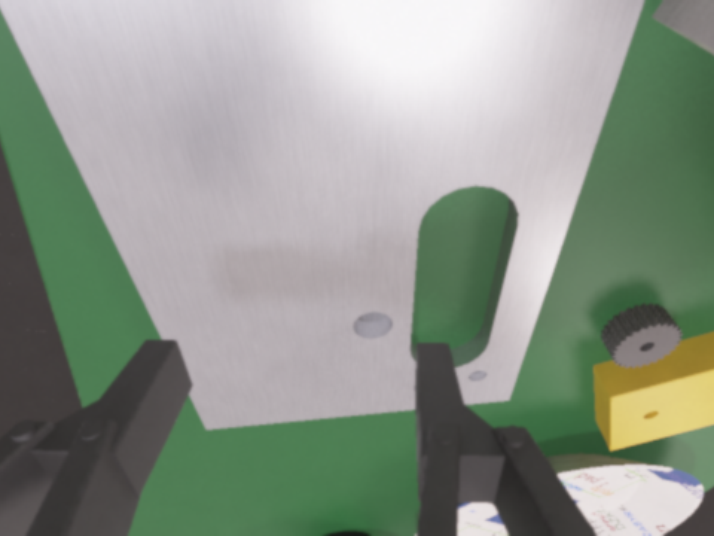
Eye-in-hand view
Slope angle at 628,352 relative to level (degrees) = 0
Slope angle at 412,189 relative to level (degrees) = 0
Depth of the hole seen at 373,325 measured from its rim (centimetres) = 1.0
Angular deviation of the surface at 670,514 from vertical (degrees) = 56
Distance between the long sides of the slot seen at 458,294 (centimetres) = 4.0
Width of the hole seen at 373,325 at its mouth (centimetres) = 1.8
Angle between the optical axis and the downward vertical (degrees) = 42
